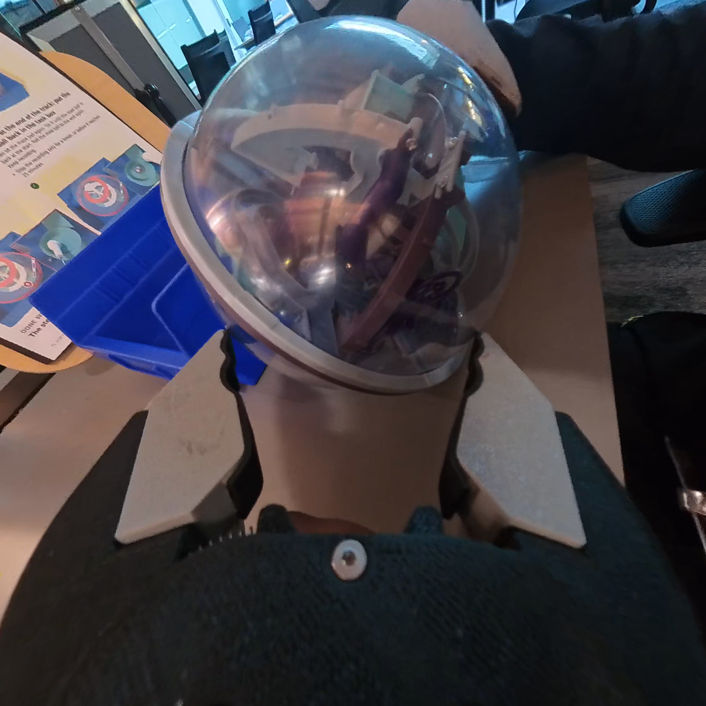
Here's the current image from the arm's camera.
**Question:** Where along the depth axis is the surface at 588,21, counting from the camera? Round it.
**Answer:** Approximately 21 cm.

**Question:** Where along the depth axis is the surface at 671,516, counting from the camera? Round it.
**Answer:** Approximately 22 cm.

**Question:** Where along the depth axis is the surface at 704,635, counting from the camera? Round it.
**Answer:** Approximately 19 cm.

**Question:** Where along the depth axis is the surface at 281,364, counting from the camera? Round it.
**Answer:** Approximately 11 cm.

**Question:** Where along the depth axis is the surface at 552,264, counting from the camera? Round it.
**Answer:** Approximately 20 cm.

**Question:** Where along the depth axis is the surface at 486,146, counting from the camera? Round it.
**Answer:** Approximately 10 cm.

